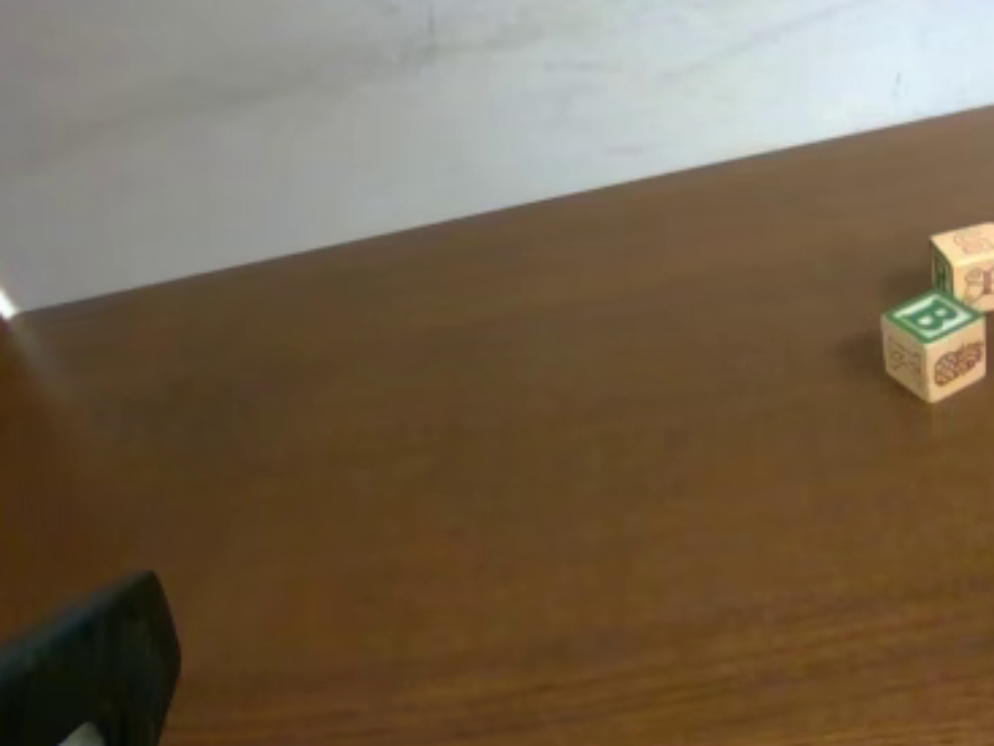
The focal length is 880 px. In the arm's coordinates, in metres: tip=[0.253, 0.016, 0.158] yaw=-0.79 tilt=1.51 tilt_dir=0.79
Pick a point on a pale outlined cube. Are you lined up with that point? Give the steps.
Pale outlined cube: at (935, 328)
Spot straight below the gripper: below the image
Error right in the image ≈ 0.103 m
Error up in the image ≈ 0.237 m
Image right, in the arm's axes = (cos(yaw), sin(yaw)) = (cos(-0.79), sin(-0.79)) = (0.704, -0.710)
Image up, in the arm's axes = (-sin(yaw), cos(yaw)) = (0.710, 0.704)
Move = error right × image right + error up × image up = 0.103 × (0.704, -0.710) + 0.237 × (0.710, 0.704) = (0.241, 0.094) m
Target = tip + move = (0.253, 0.016) + (0.241, 0.094) = (0.494, 0.110) m
Length of the move = √(0.241² + 0.094²) = 0.259 m
Lined up (within 0.02 m)? 0.259 ≥ 0.02, so no
